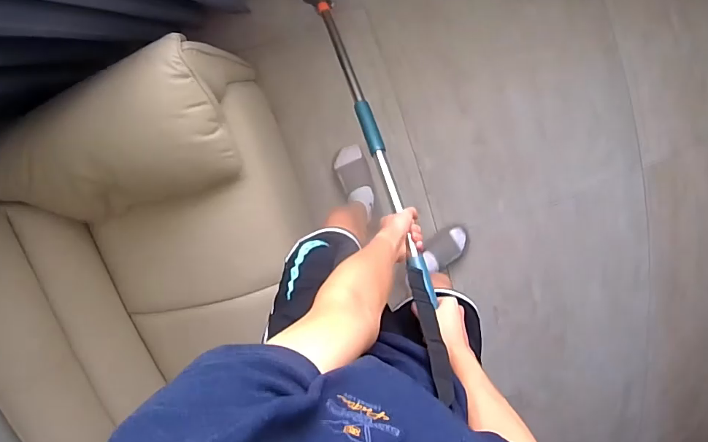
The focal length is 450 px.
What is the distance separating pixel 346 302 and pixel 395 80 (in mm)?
1070

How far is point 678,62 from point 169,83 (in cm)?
171.2

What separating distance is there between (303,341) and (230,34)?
1221mm

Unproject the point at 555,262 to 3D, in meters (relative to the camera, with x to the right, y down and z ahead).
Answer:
(0.734, 0.166, 1.523)

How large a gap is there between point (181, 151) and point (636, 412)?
2.393 metres

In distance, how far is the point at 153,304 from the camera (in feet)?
4.169

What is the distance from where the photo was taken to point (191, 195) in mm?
1064

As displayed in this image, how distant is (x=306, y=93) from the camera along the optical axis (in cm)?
134.0

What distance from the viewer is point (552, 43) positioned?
129.1 cm

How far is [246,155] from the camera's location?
3.459 feet

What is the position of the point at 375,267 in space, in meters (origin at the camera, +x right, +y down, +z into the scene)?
(0.028, 0.059, 0.563)

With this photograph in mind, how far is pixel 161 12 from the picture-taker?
3.108 feet

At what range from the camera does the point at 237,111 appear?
1.071 meters

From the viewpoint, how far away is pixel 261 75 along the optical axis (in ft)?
4.490

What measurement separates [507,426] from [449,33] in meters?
1.179

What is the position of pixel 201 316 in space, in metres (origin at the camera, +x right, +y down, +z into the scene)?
(-0.447, 0.294, 1.272)

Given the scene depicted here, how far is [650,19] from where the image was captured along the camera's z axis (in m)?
1.250

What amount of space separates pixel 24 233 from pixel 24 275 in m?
0.126
